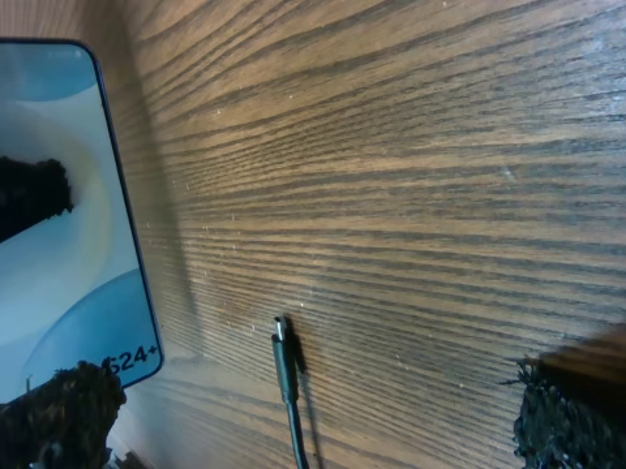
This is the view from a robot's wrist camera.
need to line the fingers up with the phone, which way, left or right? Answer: left
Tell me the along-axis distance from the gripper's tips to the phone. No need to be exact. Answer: 7 cm
